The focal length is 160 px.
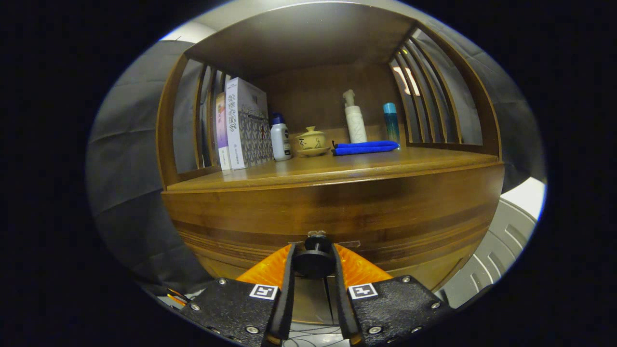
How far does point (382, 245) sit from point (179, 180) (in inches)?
13.29

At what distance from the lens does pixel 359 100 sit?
453 millimetres

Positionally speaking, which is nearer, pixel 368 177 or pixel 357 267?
pixel 357 267

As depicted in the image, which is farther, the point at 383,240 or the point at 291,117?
the point at 291,117

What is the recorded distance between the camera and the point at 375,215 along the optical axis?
130mm

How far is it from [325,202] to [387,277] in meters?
0.086

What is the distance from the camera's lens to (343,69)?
0.428m

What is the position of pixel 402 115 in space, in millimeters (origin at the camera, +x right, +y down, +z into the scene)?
(305, -252, 435)

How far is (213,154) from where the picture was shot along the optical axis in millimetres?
325

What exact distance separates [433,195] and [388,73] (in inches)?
22.77

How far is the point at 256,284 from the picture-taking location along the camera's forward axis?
6.7cm

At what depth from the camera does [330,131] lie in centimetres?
49.3

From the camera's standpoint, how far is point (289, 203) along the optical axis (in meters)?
0.137

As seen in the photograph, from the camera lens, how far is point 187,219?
0.176m

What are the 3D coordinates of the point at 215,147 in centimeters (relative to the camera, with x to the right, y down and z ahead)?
(-24.5, -9.3, 33.8)

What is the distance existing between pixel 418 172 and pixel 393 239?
0.080m

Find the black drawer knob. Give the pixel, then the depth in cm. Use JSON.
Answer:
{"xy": [314, 260], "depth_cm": 11.3}
